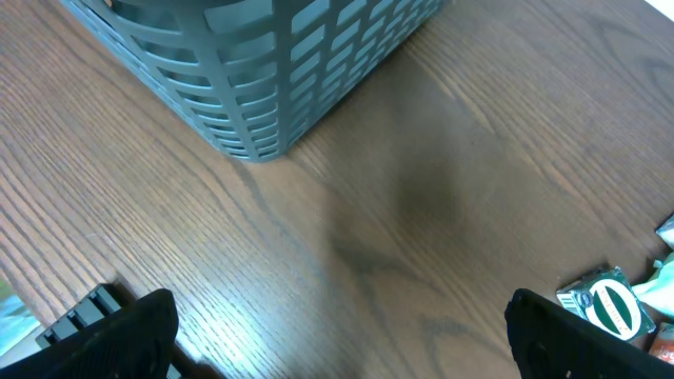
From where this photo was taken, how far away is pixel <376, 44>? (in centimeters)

29.8 cm

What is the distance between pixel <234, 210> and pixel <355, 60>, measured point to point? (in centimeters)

18.0 cm

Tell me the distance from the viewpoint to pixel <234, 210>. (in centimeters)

33.6 cm

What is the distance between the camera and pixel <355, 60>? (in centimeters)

28.5 cm

